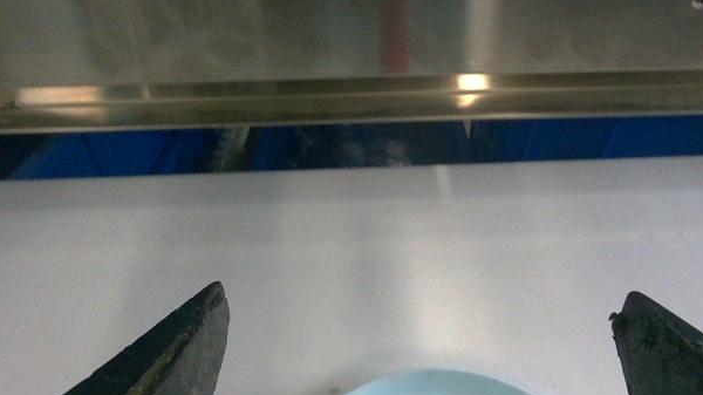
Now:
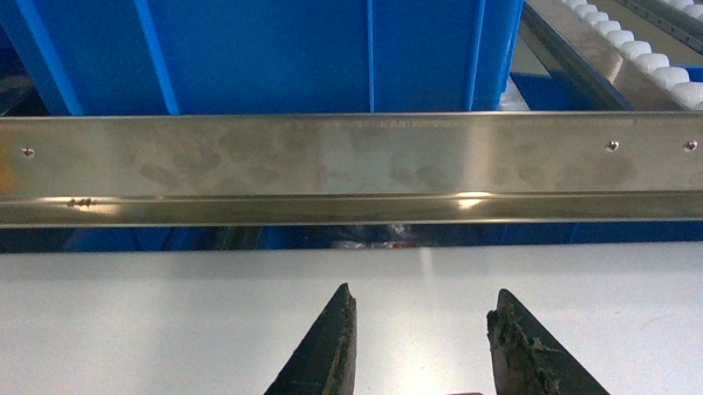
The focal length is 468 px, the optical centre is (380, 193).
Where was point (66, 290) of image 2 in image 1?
[3, 222]
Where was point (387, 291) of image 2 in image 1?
[396, 215]
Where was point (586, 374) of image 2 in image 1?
on the gripper
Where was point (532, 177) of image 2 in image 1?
[588, 49]
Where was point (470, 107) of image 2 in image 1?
out of view
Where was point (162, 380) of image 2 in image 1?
[118, 324]
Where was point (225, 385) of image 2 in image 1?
hidden
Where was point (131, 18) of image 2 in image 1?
out of view
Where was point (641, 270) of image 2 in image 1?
out of view
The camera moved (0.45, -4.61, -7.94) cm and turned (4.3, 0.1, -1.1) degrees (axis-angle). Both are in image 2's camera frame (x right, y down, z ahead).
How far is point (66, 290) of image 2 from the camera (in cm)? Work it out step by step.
Same point in image 1: (3, 222)
Lens distortion: small
Without the rotation = (3, 222) rotated by (-4.3, -0.1, 1.1) degrees = (-2, 250)
Shift in x = -2 - 66 = -68 px
Pixels from centre = -2 - 380 = -382 px
Depth = (focal length · move right - pixels from centre · move ahead) / shift = (468 · 0.45 - (-382) · (-7.94)) / (-68) = (210.6 - 3033.08) / (-68) = -2822.48 / (-68) = 41.5 cm
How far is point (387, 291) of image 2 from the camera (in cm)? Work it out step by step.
Same point in image 1: (396, 215)
Lens distortion: small
Without the rotation = (396, 215) rotated by (-4.3, -0.1, 1.1) degrees = (395, 251)
Shift in y = 251 - 291 = -40 px
Pixels from centre = 251 - 193 = 58 px
Depth = (focal length · move down - pixels from centre · move ahead) / shift = (468 · (-4.61) - 58 · (-7.94)) / (-40) = (-2157.48 - (-460.52)) / (-40) = -1696.96 / (-40) = 42.4 cm
